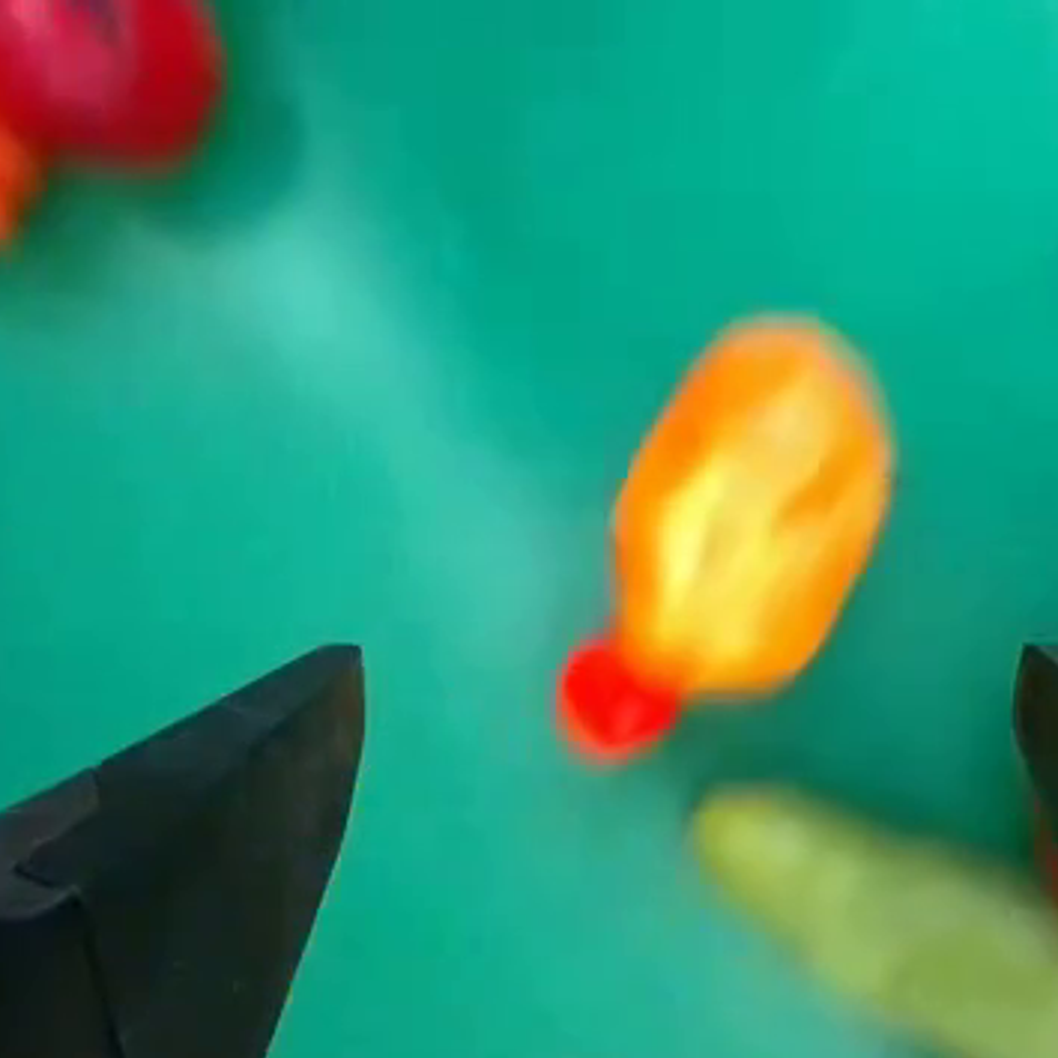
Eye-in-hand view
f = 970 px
If we keep only the pixel columns to the left of the green cucumber's center, is the small red fruit at column 614, row 697's center kept?
A: yes
B: no
A
If a card slides sideways across the lens and the small red fruit at column 614, row 697 is still visible after the green cucumber is hidden, which side did the card come from, left or right?
A: right
B: left
A
